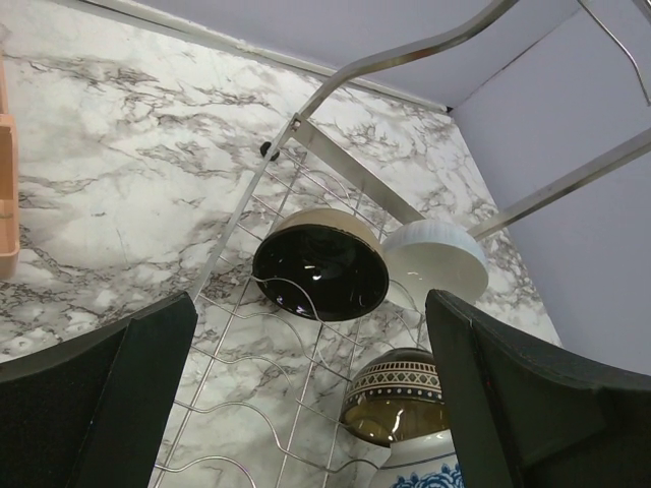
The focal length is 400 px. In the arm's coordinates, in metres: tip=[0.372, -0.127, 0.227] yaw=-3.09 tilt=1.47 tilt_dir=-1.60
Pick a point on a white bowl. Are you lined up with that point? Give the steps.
White bowl: pixel (430, 254)
Going straight down, the gripper lands at: (145, 399)
Error right in the picture ≈ 0.202 m
Error up in the picture ≈ 0.139 m
Picture right, in the arm's axes = (cos(yaw), sin(yaw)) = (cos(-3.09), sin(-3.09)) = (-0.999, -0.052)
Picture up, in the arm's axes = (-sin(yaw), cos(yaw)) = (0.052, -0.999)
Move = error right × picture right + error up × picture up = 0.202 × (-0.999, -0.052) + 0.139 × (0.052, -0.999) = (-0.195, -0.149) m
Target = tip + move = (0.372, -0.127) + (-0.195, -0.149) = (0.177, -0.276) m
Length of the move = √((-0.195)² + (-0.149)²) = 0.245 m
Lined up (within 0.02 m)? 0.245 ≥ 0.02, so no
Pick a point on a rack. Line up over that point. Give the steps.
Rack: pixel (333, 180)
Going straight down, the gripper lands at: (145, 399)
Error right in the picture ≈ 0.170 m
Error up in the picture ≈ 0.299 m
Picture right, in the arm's axes = (cos(yaw), sin(yaw)) = (cos(-3.09), sin(-3.09)) = (-0.999, -0.052)
Picture up, in the arm's axes = (-sin(yaw), cos(yaw)) = (0.052, -0.999)
Move = error right × picture right + error up × picture up = 0.170 × (-0.999, -0.052) + 0.299 × (0.052, -0.999) = (-0.154, -0.308) m
Target = tip + move = (0.372, -0.127) + (-0.154, -0.308) = (0.218, -0.435) m
Length of the move = √((-0.154)² + (-0.308)²) = 0.344 m
Lined up before the move (within 0.02 m)? 0.344 ≥ 0.02, so no
